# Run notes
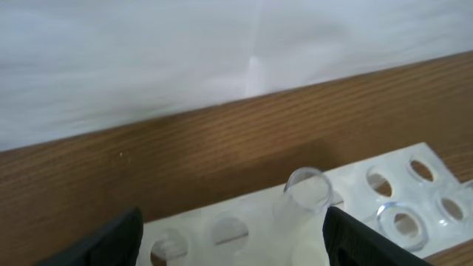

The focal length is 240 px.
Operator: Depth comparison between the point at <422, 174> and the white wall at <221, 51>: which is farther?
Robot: The white wall at <221, 51>, by depth.
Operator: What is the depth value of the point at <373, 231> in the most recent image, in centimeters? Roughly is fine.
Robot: It's 7 centimeters away.
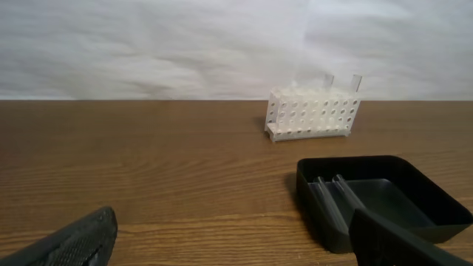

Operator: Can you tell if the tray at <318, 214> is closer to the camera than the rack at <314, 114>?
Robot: yes
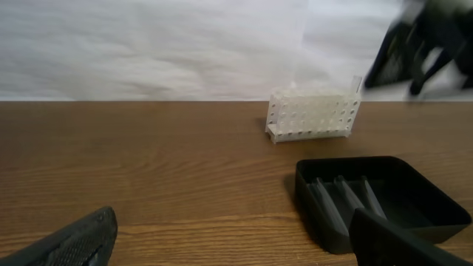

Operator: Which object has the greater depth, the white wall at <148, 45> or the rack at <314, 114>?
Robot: Probably the white wall.
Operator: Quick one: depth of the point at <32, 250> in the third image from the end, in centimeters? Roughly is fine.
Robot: Close to 19 centimeters.
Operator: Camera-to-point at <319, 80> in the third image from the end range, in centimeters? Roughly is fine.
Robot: About 31 centimeters.
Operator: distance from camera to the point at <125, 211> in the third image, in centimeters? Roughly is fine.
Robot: 31 centimeters from the camera.
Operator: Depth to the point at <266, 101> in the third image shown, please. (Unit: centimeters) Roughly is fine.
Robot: It's roughly 66 centimeters from the lens.
